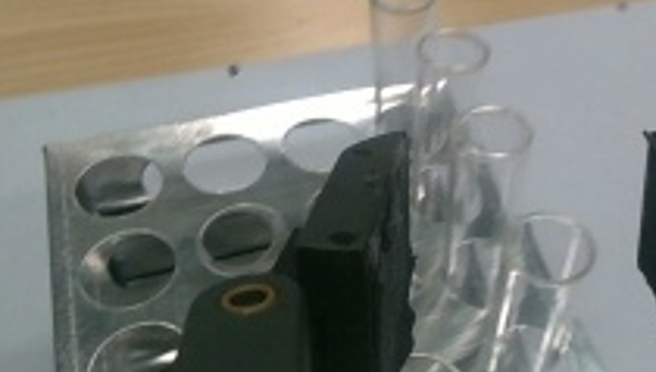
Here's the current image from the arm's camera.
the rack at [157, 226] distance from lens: 157 mm
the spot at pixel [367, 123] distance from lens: 177 mm
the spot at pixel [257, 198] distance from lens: 162 mm
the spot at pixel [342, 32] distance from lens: 350 mm
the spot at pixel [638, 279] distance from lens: 229 mm
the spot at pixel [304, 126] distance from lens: 177 mm
